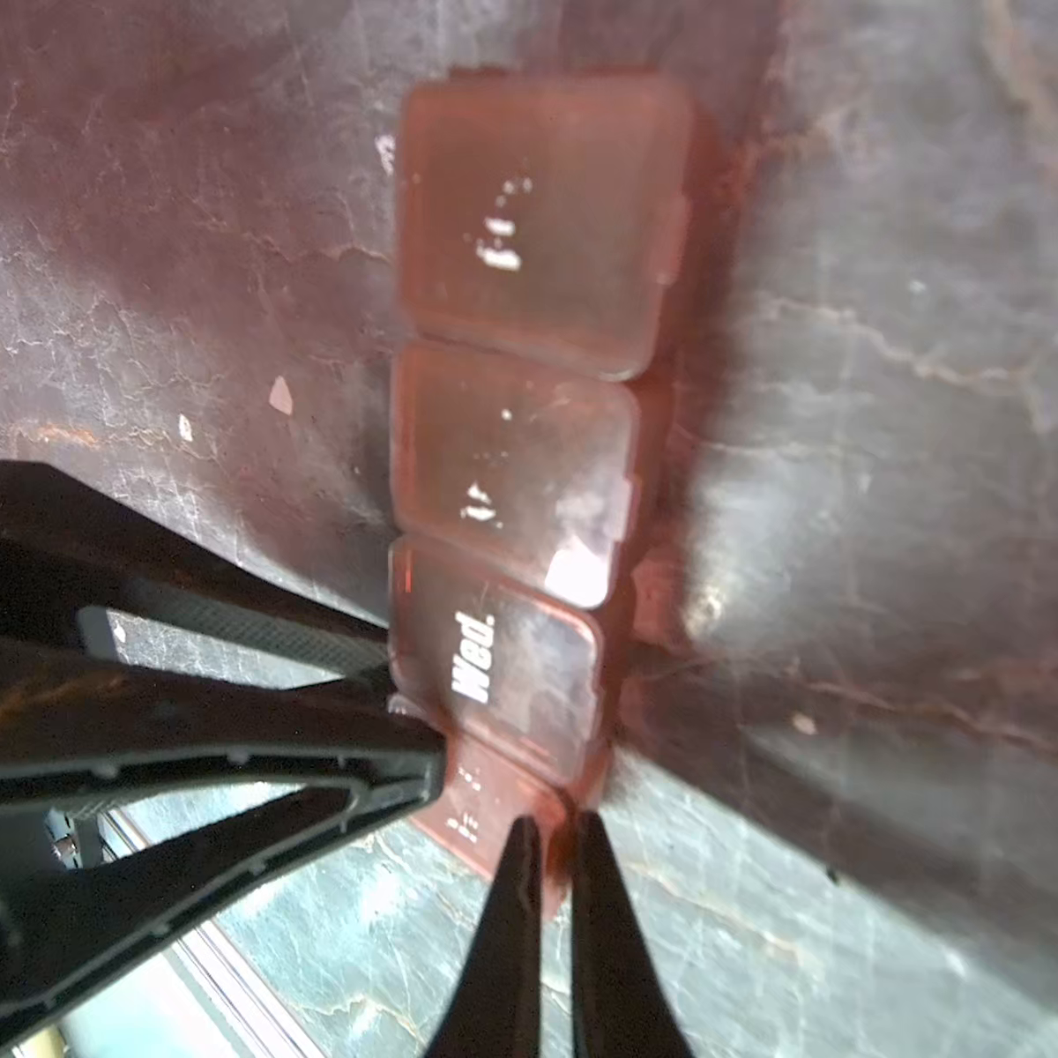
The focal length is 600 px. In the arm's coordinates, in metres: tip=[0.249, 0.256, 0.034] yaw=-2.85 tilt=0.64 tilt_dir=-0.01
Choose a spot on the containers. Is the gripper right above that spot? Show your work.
Containers: at (536, 219)
Where the gripper would land: (613, 767)
Gap right in the picture ≈ 0.000 m
Gap up in the picture ≈ 0.087 m
Picture right, in the arm's axes = (cos(yaw), sin(yaw)) = (cos(-2.85), sin(-2.85)) = (-0.958, -0.287)
Picture up, in the arm's axes = (-sin(yaw), cos(yaw)) = (0.287, -0.958)
Move = gap right × picture right + gap up × picture up = 0.000 × (-0.958, -0.287) + 0.087 × (0.287, -0.958) = (0.025, -0.083) m
Goal = tip + move = (0.249, 0.256) + (0.025, -0.083) = (0.274, 0.173) m
Length of the move = √(0.025² + (-0.083)²) = 0.087 m
Lined up (within 0.02 m)? 0.087 ≥ 0.02, so no
